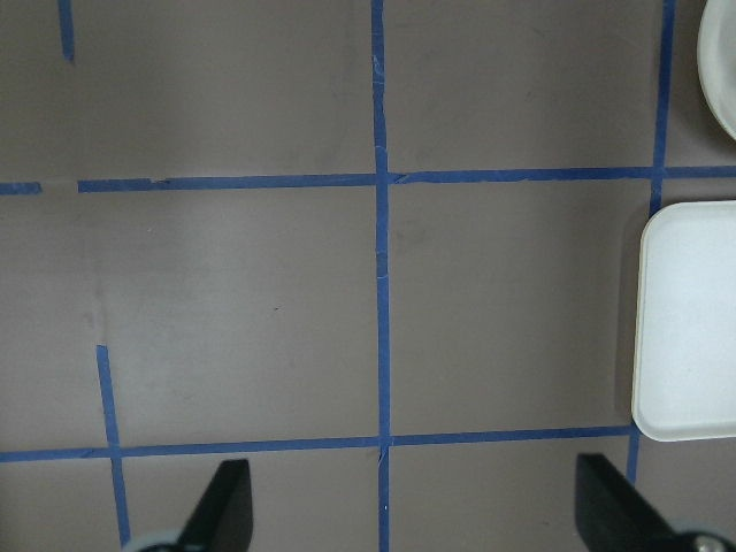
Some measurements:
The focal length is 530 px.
The point at (227, 239) is at a depth of 45 centimeters.
As for the point at (465, 437) and the point at (32, 56), the farther away is the point at (465, 437).
The distance of the point at (450, 400) from the point at (535, 186) is about 21 centimeters.
